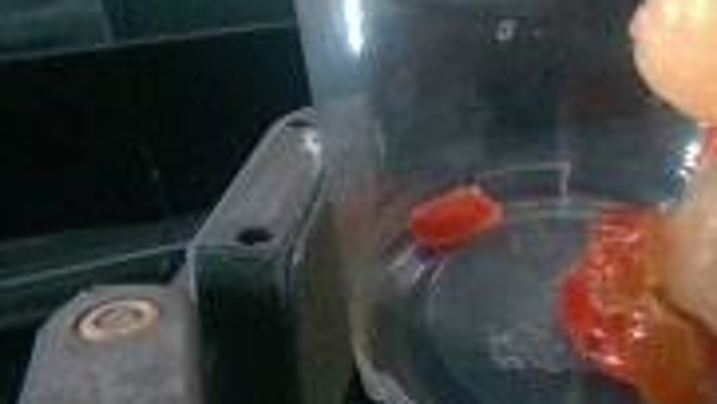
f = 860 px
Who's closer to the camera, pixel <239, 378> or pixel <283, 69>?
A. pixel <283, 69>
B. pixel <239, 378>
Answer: B. pixel <239, 378>
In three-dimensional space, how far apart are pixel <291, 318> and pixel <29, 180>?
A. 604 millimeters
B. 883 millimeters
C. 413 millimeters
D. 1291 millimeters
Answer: D. 1291 millimeters
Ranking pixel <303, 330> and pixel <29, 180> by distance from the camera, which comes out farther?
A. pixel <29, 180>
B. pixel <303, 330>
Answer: A. pixel <29, 180>
